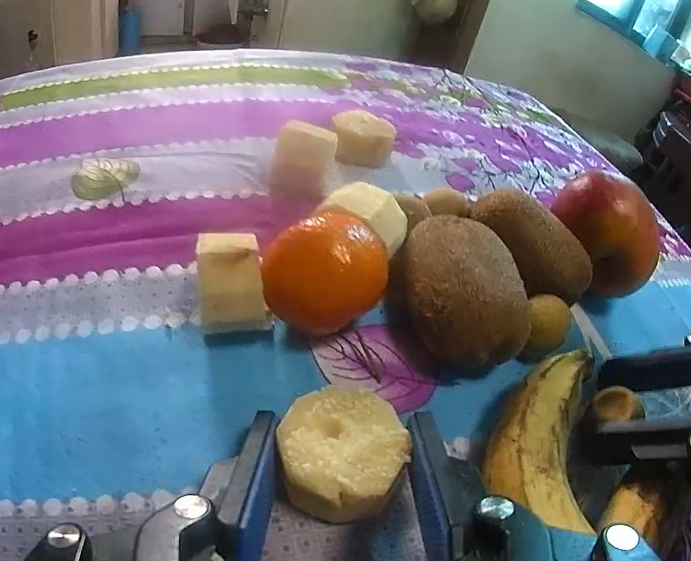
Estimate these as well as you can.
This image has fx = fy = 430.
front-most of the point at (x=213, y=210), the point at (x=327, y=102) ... the point at (x=213, y=210)
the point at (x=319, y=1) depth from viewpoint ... 122.9 cm
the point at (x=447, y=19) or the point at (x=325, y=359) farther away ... the point at (x=447, y=19)
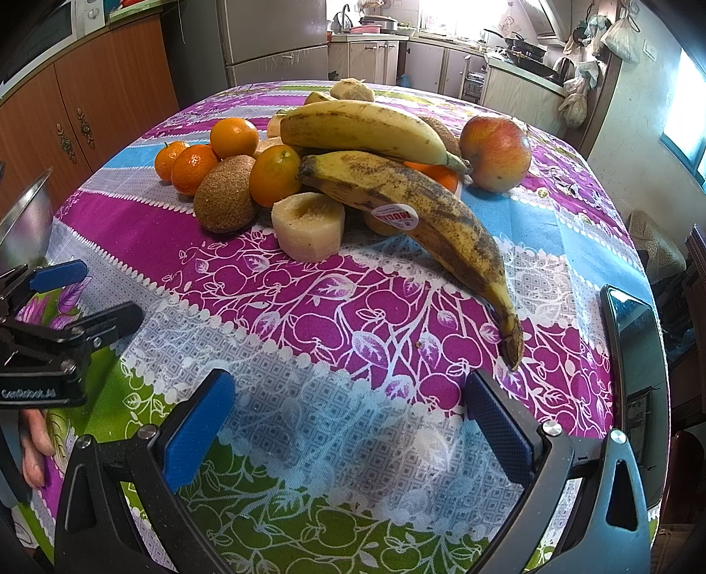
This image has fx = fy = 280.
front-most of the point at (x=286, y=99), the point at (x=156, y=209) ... the point at (x=156, y=209)
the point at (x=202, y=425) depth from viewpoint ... 7.6 cm
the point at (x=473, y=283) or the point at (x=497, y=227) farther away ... the point at (x=497, y=227)
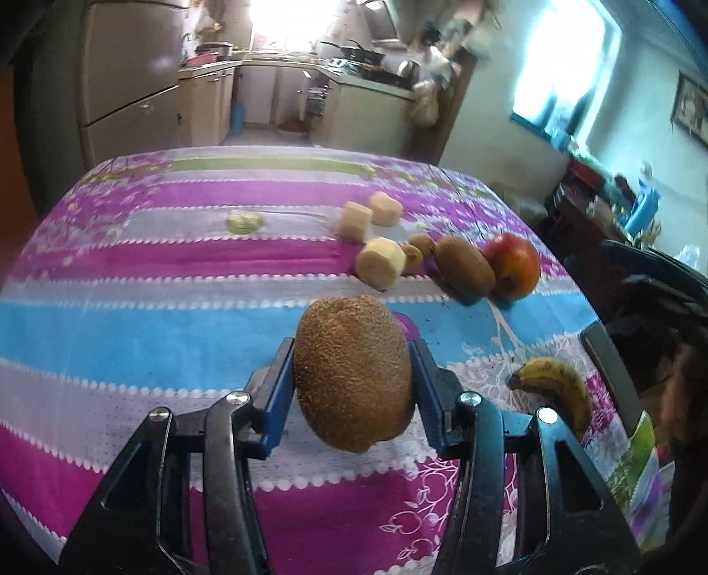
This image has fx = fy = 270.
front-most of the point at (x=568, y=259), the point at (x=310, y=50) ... the point at (x=568, y=259)
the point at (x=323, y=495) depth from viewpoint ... 10.8 cm
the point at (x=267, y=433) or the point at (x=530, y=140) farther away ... the point at (x=530, y=140)
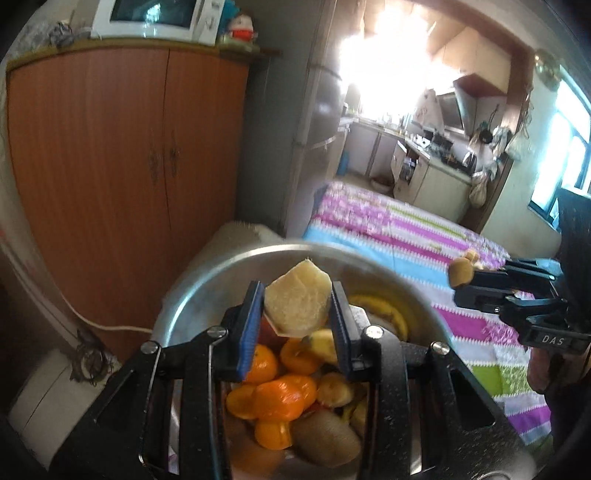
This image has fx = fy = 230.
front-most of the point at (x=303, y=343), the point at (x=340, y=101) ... the point at (x=303, y=343)
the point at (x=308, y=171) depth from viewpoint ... 104.3 cm
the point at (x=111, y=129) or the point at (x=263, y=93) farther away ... the point at (x=263, y=93)
